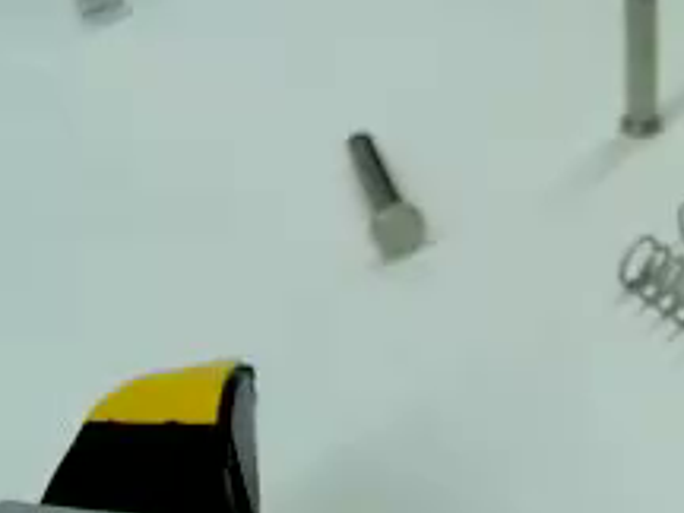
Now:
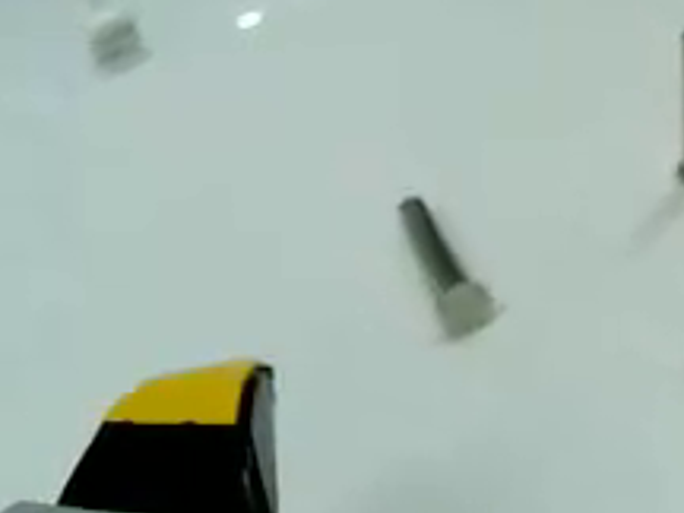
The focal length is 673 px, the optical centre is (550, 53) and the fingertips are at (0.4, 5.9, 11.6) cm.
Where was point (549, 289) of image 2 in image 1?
[488, 221]
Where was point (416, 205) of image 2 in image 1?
[363, 140]
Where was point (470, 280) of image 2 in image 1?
[405, 203]
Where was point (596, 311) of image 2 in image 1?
[531, 242]
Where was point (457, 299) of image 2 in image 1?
[390, 220]
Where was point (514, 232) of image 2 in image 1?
[459, 168]
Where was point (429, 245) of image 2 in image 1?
[372, 174]
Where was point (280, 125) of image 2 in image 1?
[249, 75]
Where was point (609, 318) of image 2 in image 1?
[543, 248]
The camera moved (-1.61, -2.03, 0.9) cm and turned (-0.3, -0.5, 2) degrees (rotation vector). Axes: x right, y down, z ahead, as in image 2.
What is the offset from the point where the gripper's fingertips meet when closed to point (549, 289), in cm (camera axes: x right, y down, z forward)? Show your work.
Match in image 1: (488, 221)
Lens distortion: too large to triangulate
Depth by eye ≈ 20.0 cm
Right of the camera ≈ 0.0 cm
Down from the camera ≈ 7.3 cm
Offset = (right, down, depth) - fingertips = (0.0, 7.3, 20.0) - (0.4, 5.9, 11.6) = (-0.4, 1.4, 8.4) cm
Between the fingers? no
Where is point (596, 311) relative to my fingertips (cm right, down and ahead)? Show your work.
Match in image 1: (531, 242)
Lens distortion: too large to triangulate
Depth by eye ≈ 19.0 cm
Right of the camera ≈ 1.4 cm
Down from the camera ≈ 7.7 cm
Offset = (right, down, depth) - fingertips = (1.4, 7.7, 19.0) - (0.4, 5.9, 11.6) = (1.0, 1.8, 7.4) cm
Between the fingers? no
